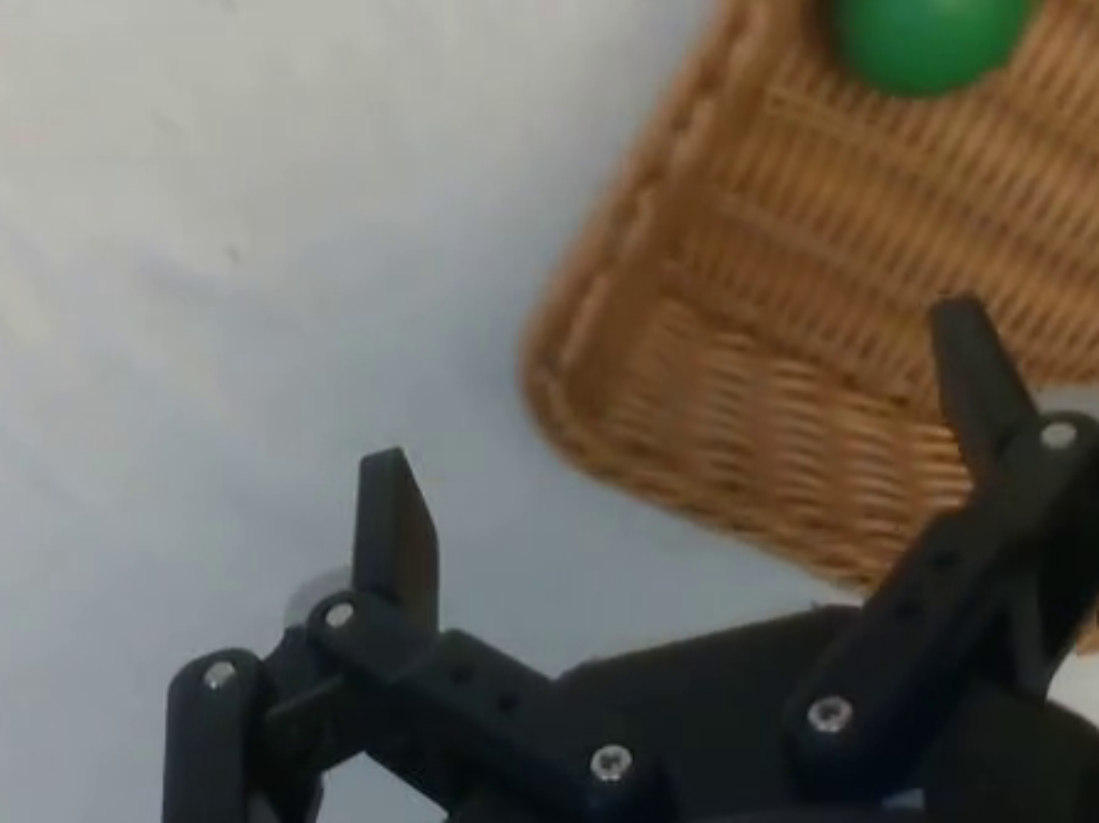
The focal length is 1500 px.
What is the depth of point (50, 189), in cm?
42.1
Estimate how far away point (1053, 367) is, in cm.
40.6
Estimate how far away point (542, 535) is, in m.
0.48
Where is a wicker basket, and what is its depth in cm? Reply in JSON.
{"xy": [727, 354], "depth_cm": 40.8}
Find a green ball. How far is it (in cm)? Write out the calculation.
Location: (910, 45)
Edges: (840, 46), (1013, 46)
Apparent span = 1013 - 840 = 173 px
Real span ~ 3.6 cm
Distance = focal length * real span / apparent span = 1500 * 3.6 / 173 = 31.2 cm
